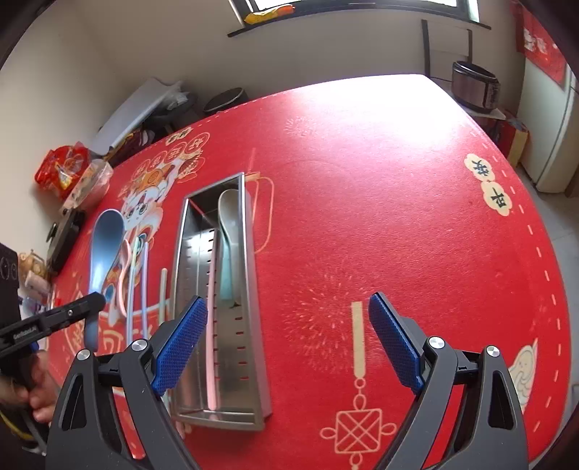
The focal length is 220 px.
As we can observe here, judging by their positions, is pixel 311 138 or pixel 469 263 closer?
pixel 469 263

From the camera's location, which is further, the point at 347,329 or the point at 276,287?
the point at 276,287

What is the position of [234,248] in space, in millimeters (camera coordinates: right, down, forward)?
(-55, 9, 240)

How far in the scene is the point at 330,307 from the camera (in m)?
0.201

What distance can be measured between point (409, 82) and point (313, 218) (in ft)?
1.448

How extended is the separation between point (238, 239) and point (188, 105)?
1.088m

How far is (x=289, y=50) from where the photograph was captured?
0.851 m

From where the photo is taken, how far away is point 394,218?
0.736 ft

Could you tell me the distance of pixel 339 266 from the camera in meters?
0.219

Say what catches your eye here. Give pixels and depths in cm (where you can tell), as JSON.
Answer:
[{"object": "red snack bag", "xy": [62, 168]}, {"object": "wrapped bowl", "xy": [89, 180]}, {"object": "rice cooker", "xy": [476, 85]}, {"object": "pink chopstick", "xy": [210, 325]}, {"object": "grey spoon", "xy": [232, 224], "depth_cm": 26.5}, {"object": "black appliance", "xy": [65, 235]}]

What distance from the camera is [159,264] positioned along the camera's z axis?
0.993 ft

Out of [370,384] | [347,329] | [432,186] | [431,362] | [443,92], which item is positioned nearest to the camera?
[431,362]

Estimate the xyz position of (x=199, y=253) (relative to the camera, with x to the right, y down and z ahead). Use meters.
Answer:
(-0.114, 0.018, 0.283)

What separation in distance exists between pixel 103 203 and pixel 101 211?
50 millimetres

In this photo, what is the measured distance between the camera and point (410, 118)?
11.85 inches

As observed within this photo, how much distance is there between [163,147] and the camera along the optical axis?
54.6 cm

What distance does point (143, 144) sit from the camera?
81.3 cm

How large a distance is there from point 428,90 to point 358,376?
21.46 inches
